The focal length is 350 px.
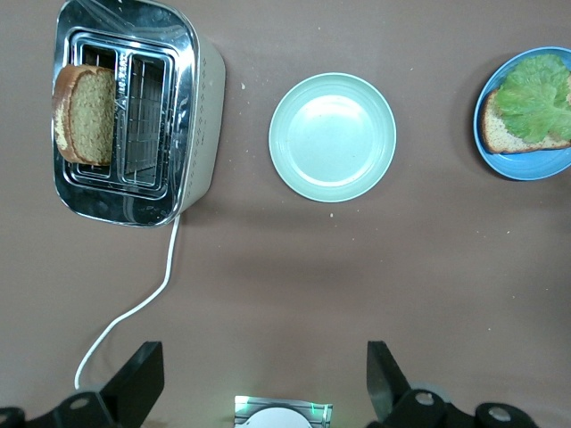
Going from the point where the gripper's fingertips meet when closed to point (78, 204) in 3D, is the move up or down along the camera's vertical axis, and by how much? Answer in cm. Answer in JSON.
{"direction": "up", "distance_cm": 7.7}

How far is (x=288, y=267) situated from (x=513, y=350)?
46.8 centimetres

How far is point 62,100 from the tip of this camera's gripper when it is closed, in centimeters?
32.0

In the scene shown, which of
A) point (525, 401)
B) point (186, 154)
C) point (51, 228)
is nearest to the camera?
point (186, 154)

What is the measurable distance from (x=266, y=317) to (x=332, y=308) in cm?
12.4

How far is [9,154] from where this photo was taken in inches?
22.39

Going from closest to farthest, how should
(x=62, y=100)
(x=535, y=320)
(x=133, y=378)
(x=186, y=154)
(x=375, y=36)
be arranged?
(x=133, y=378) → (x=62, y=100) → (x=186, y=154) → (x=375, y=36) → (x=535, y=320)

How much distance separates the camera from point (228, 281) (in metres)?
0.63

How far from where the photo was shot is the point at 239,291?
63.2 centimetres

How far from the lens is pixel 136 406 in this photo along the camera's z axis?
4.86 inches

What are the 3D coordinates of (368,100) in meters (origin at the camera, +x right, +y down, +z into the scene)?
(0.125, -0.183, 0.536)

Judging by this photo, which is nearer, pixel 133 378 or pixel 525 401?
pixel 133 378

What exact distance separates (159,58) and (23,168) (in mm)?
382

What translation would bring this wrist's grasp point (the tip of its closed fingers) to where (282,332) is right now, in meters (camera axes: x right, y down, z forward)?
(-0.001, 0.154, 0.489)

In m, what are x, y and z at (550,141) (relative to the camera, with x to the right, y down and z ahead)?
(0.415, -0.121, 0.543)

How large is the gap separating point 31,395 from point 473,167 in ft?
3.10

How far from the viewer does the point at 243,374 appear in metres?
0.68

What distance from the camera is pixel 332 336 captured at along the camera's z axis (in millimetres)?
656

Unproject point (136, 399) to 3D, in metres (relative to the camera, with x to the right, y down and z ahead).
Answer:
(-0.055, 0.066, 0.124)

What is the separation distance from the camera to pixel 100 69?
0.37 m

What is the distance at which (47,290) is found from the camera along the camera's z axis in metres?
0.63

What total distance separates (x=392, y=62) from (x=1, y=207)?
69.6 centimetres

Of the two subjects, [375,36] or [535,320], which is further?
[535,320]

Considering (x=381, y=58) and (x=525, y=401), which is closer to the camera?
(x=381, y=58)

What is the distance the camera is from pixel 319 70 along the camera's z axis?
0.54m

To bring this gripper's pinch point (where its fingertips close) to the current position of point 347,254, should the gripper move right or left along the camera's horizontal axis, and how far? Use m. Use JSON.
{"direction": "right", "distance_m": 0.115}

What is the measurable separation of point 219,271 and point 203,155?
23.6 centimetres
